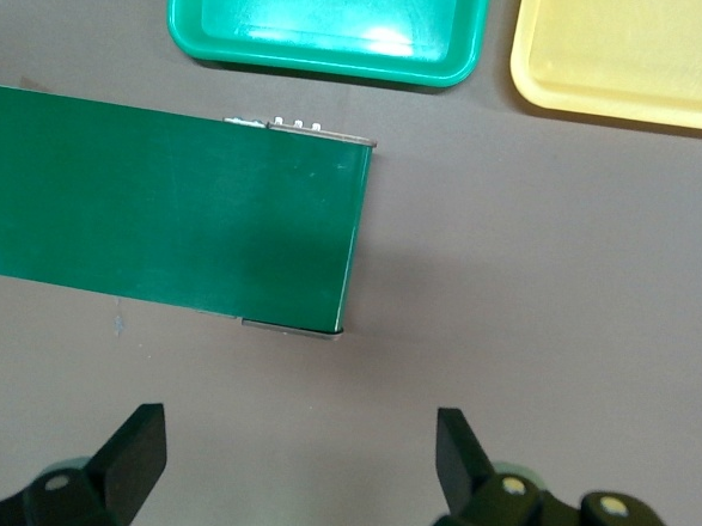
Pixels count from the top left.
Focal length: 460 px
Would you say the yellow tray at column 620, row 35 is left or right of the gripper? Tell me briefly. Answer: My answer: right.
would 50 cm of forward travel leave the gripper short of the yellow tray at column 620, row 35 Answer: no
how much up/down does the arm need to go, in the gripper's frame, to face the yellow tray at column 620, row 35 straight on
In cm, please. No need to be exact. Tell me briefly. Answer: Shift 21 cm up to line up.
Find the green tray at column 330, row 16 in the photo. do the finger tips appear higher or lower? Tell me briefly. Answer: The finger tips are lower in the photo.
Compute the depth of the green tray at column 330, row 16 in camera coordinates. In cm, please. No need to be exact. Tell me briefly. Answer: I'd say 39 cm.
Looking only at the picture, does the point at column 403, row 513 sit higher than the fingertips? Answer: No.
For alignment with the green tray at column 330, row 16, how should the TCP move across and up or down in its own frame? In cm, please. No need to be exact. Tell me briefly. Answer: You'd move 1 cm to the right and 23 cm up.
